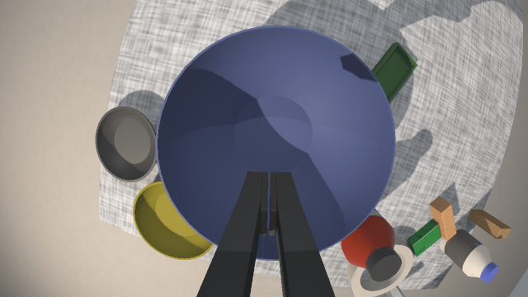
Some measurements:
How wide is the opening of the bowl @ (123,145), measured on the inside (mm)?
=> 84 mm
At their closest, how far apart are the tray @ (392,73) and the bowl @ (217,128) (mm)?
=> 46 mm
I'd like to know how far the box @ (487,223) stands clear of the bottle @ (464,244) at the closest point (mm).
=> 20 mm
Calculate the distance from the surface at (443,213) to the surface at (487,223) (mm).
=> 114 mm
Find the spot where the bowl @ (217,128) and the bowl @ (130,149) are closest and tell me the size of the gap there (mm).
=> 50 mm
